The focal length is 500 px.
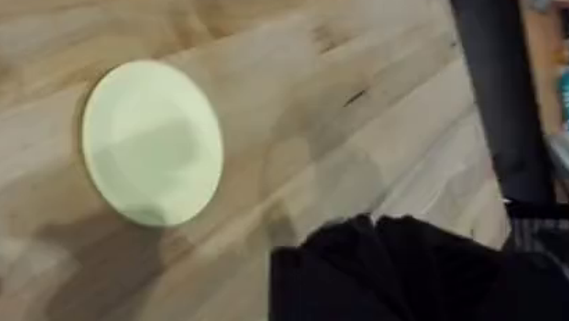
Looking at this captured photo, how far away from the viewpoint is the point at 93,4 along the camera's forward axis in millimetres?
336

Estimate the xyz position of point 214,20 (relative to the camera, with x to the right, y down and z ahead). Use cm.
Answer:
(-5.8, -11.4, 41.8)

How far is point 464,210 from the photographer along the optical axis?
74.0 cm

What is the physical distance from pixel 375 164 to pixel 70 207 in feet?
1.19

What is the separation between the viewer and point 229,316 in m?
0.38

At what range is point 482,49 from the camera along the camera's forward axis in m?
1.78

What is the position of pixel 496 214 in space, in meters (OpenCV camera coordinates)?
(0.341, 0.088, 0.832)

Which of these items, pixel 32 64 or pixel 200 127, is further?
pixel 200 127

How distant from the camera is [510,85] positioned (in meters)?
1.75

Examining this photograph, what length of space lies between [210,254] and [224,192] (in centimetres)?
5.1

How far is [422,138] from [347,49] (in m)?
0.18

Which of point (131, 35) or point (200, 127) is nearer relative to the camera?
point (131, 35)

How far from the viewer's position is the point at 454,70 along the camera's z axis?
78.3 centimetres

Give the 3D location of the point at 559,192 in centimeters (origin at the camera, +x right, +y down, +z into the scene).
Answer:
(91.9, 10.9, 173.7)

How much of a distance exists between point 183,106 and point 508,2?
64.98 inches

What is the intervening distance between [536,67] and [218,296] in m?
1.64

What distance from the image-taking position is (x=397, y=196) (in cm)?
60.4

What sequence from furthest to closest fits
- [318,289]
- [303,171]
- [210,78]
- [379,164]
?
[379,164]
[303,171]
[210,78]
[318,289]

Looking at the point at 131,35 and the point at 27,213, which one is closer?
the point at 27,213

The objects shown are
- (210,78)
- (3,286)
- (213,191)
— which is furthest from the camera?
(210,78)

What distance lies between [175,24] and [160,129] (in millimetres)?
88

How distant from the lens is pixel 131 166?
331 mm

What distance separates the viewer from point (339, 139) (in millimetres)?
529
